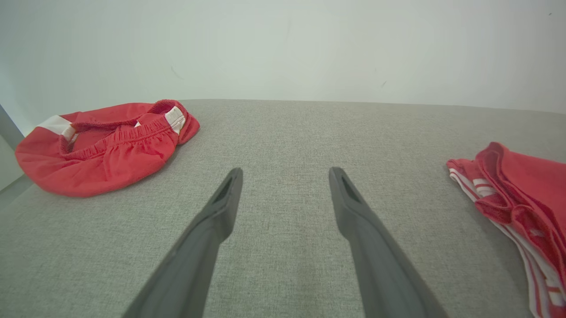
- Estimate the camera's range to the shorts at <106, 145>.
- Estimated at 25.8 centimetres.
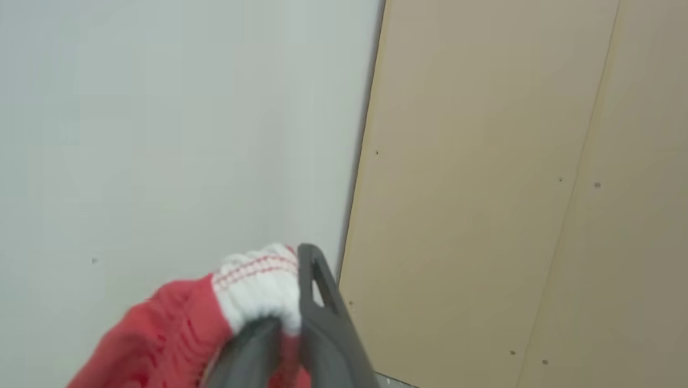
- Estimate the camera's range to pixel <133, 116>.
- Estimated at 52.4 centimetres.
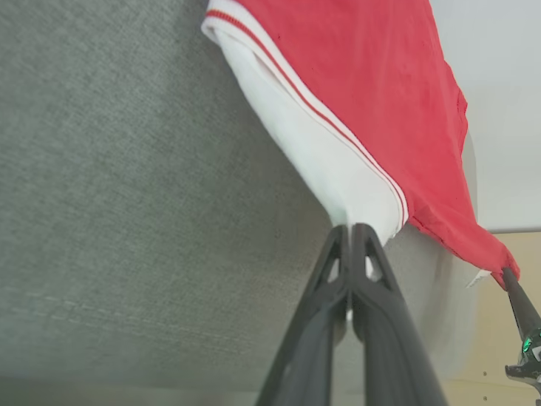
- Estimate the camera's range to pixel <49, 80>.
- Estimated at 14.2 centimetres.
